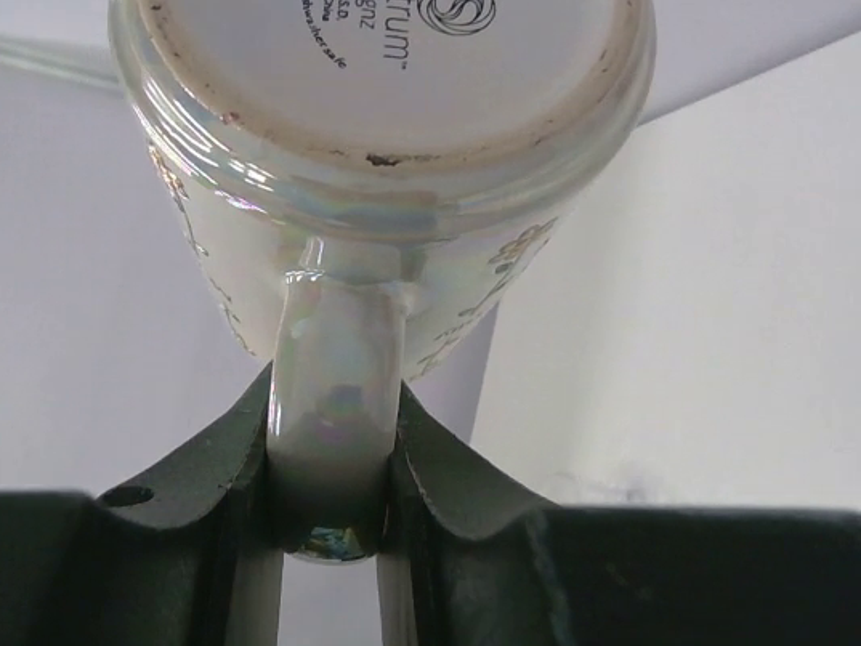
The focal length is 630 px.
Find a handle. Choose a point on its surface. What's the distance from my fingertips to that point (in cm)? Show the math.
Where the fingertips would meet: at (332, 369), depth ≈ 14.9 cm
Handle: at (335, 390), depth ≈ 9.6 cm
Forward = object depth − fingertip depth = 9.6 − 14.9 = -5.3 cm
Right of the fingertips ≈ 0.2 cm
Down from the fingertips ≈ -0.4 cm
Total distance = √(forward² + right² + down²) = √((-5.3)² + 0.2² + (-0.4)²) = 5.3 cm
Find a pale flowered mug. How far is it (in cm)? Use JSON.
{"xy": [382, 85], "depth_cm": 9.0}
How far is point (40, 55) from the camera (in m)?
0.938
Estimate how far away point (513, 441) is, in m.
0.831
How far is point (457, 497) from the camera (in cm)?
7.5
